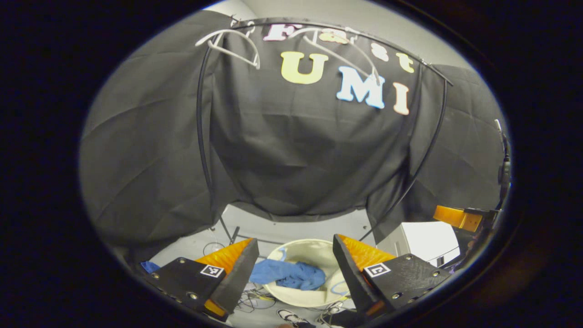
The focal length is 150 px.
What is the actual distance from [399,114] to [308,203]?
1200 mm

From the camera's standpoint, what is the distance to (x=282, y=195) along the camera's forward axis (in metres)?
1.20

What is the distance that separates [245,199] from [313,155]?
775mm

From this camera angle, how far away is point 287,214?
4.303 feet

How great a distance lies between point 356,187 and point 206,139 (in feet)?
4.32

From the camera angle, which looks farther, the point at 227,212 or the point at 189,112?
the point at 227,212

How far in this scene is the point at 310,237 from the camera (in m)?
1.18

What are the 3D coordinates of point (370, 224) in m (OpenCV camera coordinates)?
(0.847, 0.711, 1.275)

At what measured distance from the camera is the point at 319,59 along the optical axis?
0.77 m

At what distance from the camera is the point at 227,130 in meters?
0.90

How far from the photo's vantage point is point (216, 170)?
1.04 meters

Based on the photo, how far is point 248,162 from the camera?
1.04m

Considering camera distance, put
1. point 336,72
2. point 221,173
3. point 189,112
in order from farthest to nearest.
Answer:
point 221,173
point 336,72
point 189,112

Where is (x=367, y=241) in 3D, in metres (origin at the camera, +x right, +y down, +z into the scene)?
(0.721, 0.813, 1.081)

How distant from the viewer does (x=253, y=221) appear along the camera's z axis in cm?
128.2

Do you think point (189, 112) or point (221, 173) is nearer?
point (189, 112)

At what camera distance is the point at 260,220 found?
4.254ft

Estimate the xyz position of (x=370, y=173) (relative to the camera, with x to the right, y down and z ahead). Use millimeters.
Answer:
(688, 73, 1149)

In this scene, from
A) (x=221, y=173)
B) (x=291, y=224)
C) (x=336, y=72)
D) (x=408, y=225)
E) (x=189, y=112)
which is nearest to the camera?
(x=408, y=225)

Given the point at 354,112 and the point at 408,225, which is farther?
the point at 354,112

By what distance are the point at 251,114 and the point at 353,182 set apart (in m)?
1.03

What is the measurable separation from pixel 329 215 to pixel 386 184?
27.76 inches

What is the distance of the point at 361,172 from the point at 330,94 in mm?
759
